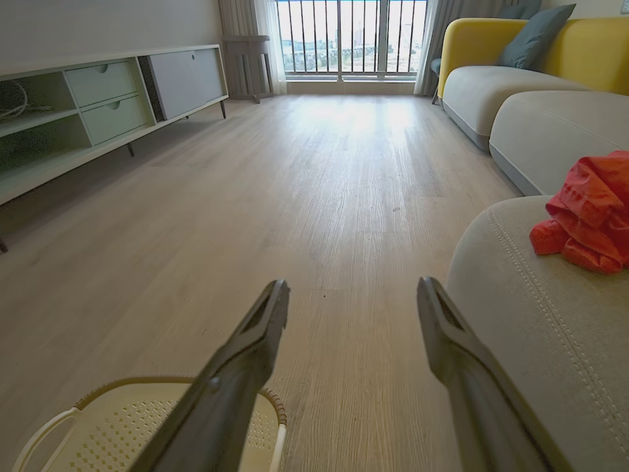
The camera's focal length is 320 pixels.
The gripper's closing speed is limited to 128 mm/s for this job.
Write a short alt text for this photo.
A robot gripper's view of a living room with a wooden floor, a sofa, a long low cabinet and a bright window.
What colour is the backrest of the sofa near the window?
Yellow.
Depth reading at point (x=309, y=341) in centimeters?
70.5 cm
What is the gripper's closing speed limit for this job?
128 mm/s.
The seat at (x=586, y=340) to point (x=421, y=41), how far in centimeters?
380.1 cm
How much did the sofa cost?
I can't tell the sofa's price from a photo.
how far away is point (x=377, y=303) from the camera in this shot
[centimeters]
77.9 cm
I want to know how far the seat at (x=586, y=340) is from the camera. [centimeters]
24.2 cm
